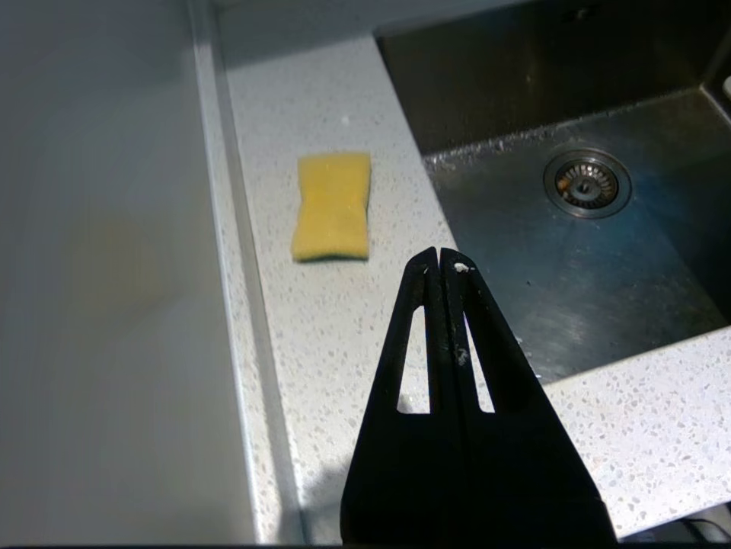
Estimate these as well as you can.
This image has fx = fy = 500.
Seen from the camera, the spot at pixel (480, 201) lies at a depth of 26.9 inches.
The distance between the lens and the spot at pixel (543, 203) is 25.9 inches.
The estimated distance from the spot at pixel (480, 201) to the spot at pixel (696, 488) is 18.2 inches.
The photo places the spot at pixel (652, 247) at a depth of 23.9 inches.
Between the spot at pixel (660, 71) and the spot at pixel (696, 488), the one that comes first in depth is the spot at pixel (696, 488).
In camera coordinates, the spot at pixel (724, 469) has a depth of 11.3 inches.
The estimated depth of the spot at pixel (541, 178) from the camera is 26.6 inches.
Measured point to point, the spot at pixel (660, 71) and the spot at pixel (543, 203) are 10.2 inches apart.
